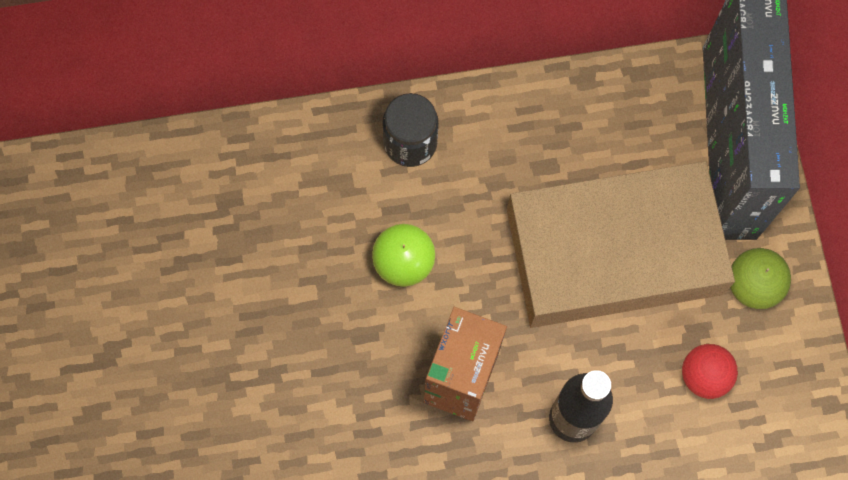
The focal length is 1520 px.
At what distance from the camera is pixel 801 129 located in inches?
116.54

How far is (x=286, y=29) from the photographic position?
118.17 inches

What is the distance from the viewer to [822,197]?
2923mm

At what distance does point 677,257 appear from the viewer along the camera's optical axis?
6.037 feet

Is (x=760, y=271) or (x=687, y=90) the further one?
(x=687, y=90)

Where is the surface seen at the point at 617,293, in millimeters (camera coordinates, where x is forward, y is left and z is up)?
(1827, -232, -64)

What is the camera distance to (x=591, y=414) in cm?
169.6

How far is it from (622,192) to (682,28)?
123.7 cm

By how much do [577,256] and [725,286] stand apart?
185 mm

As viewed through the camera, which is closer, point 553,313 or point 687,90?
point 553,313

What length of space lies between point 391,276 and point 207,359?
25.0 centimetres

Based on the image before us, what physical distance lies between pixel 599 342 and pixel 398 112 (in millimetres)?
377

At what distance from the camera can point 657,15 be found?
118.91 inches

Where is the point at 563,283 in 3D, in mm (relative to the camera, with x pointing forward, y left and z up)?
(1829, -168, -52)

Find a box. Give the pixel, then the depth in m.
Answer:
(463, 363), 1.708 m

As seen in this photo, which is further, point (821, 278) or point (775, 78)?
point (821, 278)

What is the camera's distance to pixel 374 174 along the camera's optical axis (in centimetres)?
193.8

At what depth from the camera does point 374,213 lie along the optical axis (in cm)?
192.4
